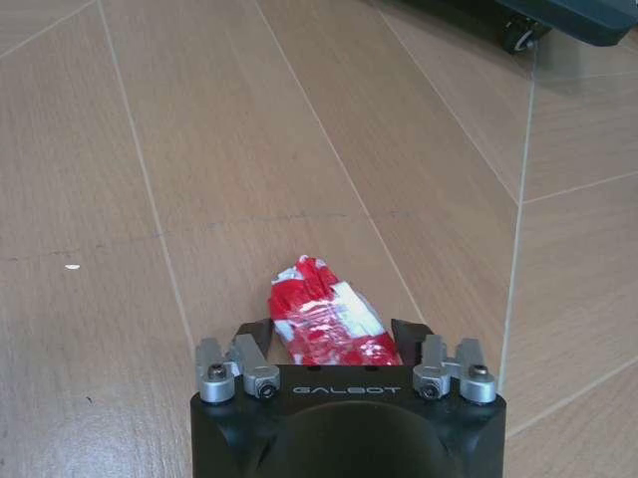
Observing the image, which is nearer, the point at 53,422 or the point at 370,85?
the point at 53,422

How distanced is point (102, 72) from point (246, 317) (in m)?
0.22

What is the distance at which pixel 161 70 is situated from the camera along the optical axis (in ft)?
0.99

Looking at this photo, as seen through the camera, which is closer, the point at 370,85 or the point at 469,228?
the point at 469,228

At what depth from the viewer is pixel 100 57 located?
295 millimetres

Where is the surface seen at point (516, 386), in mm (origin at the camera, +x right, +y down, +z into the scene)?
(128, 93, 246)

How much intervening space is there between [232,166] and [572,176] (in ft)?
1.01

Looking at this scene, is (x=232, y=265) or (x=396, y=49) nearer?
(x=232, y=265)

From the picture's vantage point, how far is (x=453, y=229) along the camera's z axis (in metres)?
0.30

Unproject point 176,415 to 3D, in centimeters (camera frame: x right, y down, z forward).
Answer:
(-7.0, 8.9, 19.7)

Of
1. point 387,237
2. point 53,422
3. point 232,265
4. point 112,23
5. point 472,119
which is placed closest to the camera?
point 53,422

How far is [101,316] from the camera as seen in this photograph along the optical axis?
21.3cm

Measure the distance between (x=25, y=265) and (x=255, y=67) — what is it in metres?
0.23

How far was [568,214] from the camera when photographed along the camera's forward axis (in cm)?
33.3

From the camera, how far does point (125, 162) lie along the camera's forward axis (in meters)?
0.26

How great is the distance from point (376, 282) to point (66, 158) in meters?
0.22

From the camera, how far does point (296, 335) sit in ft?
0.66

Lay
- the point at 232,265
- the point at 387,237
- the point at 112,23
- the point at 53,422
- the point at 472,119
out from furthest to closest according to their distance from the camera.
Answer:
the point at 472,119 → the point at 112,23 → the point at 387,237 → the point at 232,265 → the point at 53,422

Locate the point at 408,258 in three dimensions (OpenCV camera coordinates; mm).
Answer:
(66, 12, 275)

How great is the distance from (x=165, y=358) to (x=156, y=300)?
0.03 meters

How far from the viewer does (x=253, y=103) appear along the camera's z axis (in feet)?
1.01

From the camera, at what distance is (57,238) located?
0.23 m

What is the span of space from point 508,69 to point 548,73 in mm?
55
